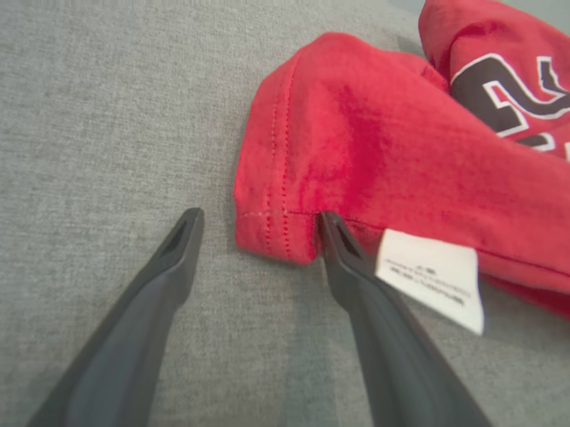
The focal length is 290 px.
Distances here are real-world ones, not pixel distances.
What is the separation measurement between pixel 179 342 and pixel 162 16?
14.4 centimetres

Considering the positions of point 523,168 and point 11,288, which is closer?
point 11,288

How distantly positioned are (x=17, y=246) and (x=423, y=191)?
124 mm

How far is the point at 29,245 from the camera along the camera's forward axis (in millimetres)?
72

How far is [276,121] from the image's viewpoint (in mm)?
104

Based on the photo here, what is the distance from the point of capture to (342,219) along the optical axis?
0.108m

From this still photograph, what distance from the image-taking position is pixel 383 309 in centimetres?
7.2

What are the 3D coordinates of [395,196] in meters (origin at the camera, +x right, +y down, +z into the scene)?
(0.037, -0.006, 0.102)

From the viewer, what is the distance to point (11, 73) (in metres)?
0.087

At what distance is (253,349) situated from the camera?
8.8 centimetres

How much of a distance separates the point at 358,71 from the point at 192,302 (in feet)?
0.315

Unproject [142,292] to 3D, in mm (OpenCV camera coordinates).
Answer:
(-34, 19, 67)

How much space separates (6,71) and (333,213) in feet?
0.414

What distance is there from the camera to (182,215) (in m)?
0.091

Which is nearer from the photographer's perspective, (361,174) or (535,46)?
(361,174)

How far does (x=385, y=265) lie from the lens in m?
0.084

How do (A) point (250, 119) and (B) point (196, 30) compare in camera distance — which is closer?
(A) point (250, 119)
